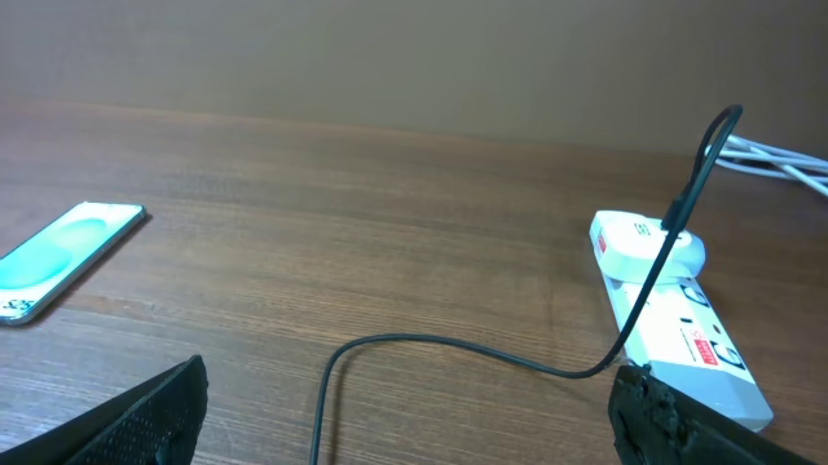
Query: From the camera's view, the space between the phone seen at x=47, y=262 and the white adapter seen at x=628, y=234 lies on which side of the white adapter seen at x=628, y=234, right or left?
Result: left
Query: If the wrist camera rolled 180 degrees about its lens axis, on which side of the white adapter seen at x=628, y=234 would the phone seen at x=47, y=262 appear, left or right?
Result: right
